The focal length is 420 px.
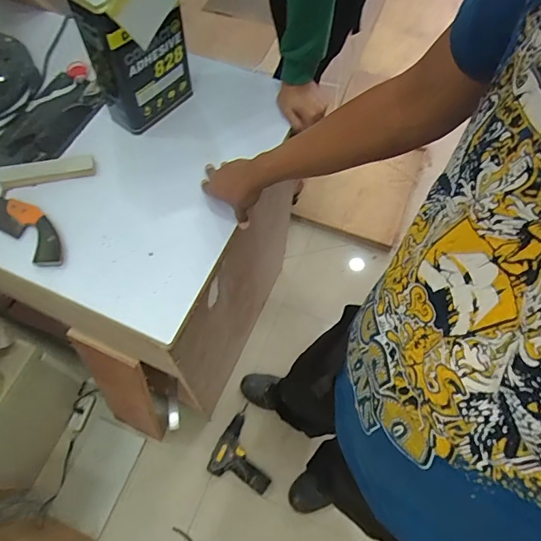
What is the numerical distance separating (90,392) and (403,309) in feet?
4.182

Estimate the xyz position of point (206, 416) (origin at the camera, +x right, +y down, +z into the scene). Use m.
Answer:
(-0.210, 0.475, 1.355)

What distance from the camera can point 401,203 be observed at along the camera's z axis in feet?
5.849

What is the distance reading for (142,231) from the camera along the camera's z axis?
2.377 ft

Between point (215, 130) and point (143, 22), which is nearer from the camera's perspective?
point (143, 22)

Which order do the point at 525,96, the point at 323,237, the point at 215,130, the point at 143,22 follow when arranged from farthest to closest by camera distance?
the point at 323,237 → the point at 215,130 → the point at 143,22 → the point at 525,96

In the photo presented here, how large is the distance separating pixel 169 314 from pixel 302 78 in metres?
0.521

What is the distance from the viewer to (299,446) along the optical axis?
4.260 ft

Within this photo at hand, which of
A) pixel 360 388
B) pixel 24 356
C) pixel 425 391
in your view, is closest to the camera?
pixel 425 391

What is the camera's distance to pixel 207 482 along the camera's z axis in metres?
1.261

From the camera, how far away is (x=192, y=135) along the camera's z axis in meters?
0.874

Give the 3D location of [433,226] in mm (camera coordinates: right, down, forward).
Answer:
(117, -32, 310)

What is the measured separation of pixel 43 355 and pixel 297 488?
2.694ft

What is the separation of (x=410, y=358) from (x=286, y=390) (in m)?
0.751

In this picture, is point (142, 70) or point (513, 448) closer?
point (513, 448)

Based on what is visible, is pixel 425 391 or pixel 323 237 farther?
pixel 323 237

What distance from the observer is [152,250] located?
69.9 centimetres

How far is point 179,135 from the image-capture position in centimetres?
85.9

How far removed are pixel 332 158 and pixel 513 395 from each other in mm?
378

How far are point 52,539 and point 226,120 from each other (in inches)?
43.47

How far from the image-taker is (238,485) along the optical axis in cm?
125.0

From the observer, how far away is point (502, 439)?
0.239 meters

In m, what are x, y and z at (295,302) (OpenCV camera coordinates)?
(0.092, 0.120, 1.590)
